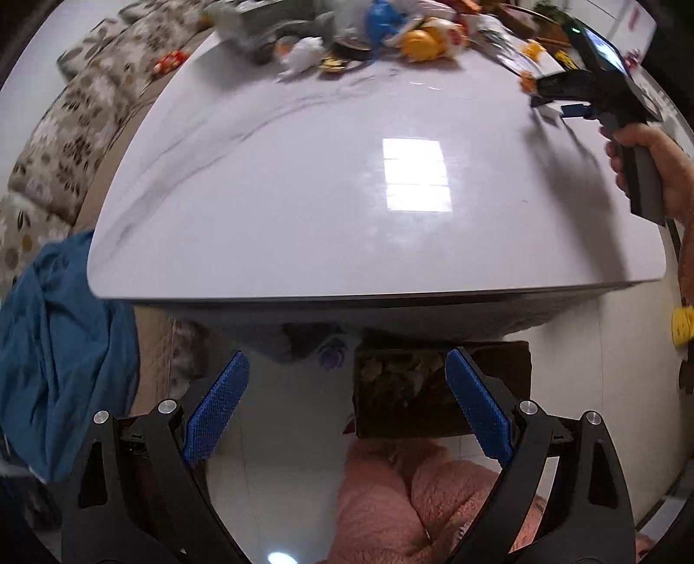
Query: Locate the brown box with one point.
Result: [416, 390]
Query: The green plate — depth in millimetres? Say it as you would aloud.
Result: No green plate in this image.
